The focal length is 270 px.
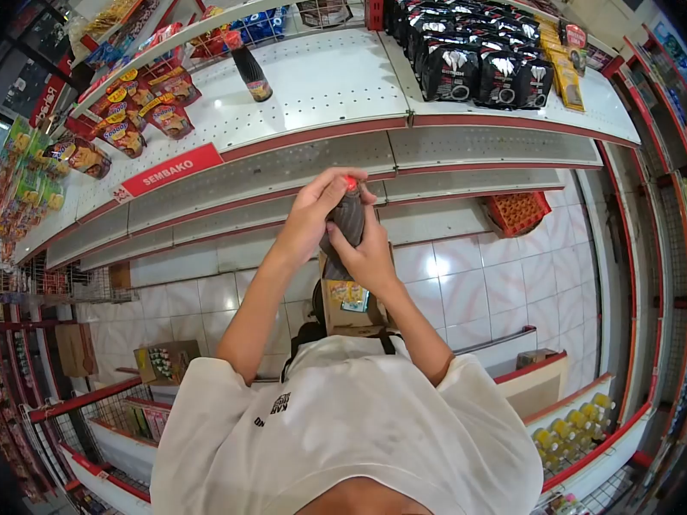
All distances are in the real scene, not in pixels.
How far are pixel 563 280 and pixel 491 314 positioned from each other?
2.267 feet

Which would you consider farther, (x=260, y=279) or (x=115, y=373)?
(x=115, y=373)

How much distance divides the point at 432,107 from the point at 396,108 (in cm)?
6.9

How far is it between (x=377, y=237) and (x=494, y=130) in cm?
62.3

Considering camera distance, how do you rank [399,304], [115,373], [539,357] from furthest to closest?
[115,373], [539,357], [399,304]

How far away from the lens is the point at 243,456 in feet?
0.587

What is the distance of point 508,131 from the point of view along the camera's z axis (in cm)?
64.3

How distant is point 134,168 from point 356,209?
0.530 metres

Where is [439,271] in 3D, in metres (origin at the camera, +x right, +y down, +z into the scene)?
(0.544, 0.078, 1.430)

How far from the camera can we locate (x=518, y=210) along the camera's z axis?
1.123 metres

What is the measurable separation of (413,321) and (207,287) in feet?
4.801

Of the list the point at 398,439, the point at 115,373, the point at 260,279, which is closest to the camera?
the point at 398,439

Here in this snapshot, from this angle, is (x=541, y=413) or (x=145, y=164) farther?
(x=541, y=413)

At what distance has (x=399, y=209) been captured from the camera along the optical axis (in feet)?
4.051

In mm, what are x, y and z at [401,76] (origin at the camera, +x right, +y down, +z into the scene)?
(115, -352, 418)

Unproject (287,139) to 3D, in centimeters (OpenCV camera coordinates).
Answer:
(-9.8, -20.9, 42.9)

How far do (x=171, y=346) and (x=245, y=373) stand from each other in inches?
49.78

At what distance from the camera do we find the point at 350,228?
1.084 feet

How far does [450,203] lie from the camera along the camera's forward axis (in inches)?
50.05

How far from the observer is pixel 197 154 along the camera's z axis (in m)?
0.418

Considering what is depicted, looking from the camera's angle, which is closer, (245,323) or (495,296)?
(245,323)

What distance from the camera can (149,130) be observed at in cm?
44.2

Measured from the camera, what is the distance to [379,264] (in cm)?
35.2
